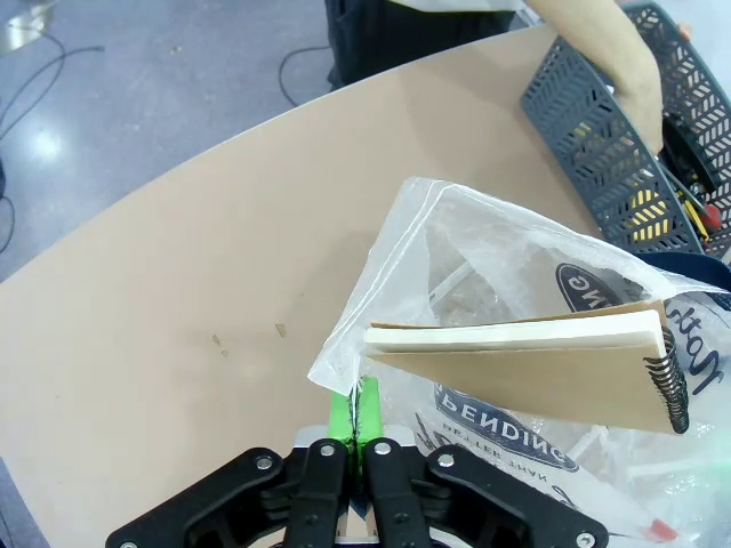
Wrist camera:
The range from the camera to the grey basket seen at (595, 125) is 29.5 centimeters.
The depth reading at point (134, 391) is 33.4 centimeters.
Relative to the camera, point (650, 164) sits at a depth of 26.7 centimeters.
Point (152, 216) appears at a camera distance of 36.3 centimeters.
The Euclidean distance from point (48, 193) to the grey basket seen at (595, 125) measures 174.4 centimeters.
